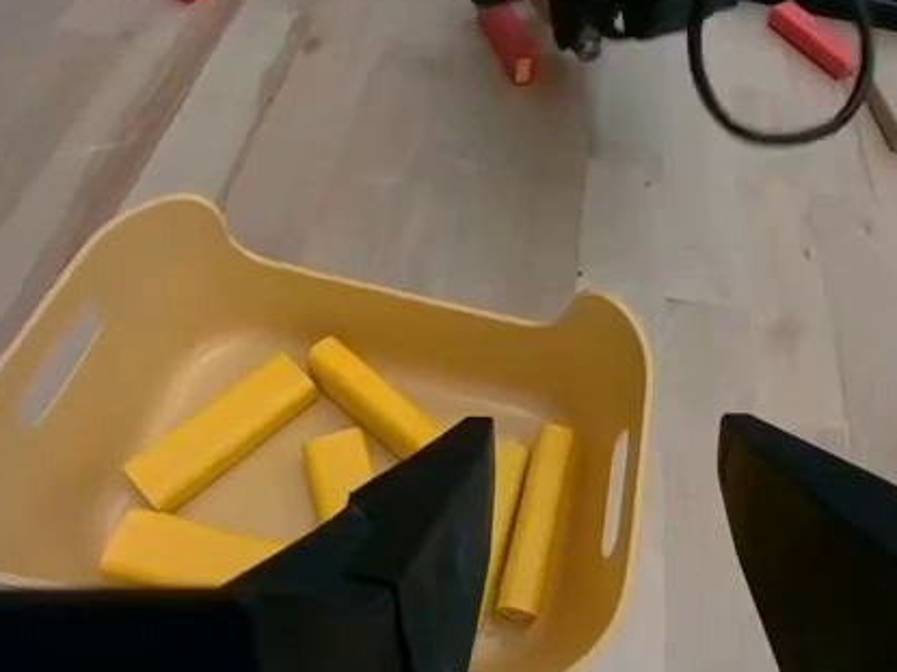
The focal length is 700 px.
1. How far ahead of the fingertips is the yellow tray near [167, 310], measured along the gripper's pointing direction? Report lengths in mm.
166
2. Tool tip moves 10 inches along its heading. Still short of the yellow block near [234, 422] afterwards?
No.
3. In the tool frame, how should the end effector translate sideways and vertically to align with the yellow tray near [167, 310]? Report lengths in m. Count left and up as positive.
(0.161, -0.036)
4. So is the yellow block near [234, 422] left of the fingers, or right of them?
left
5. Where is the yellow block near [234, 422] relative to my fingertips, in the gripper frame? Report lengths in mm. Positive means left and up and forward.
(133, -77, 147)
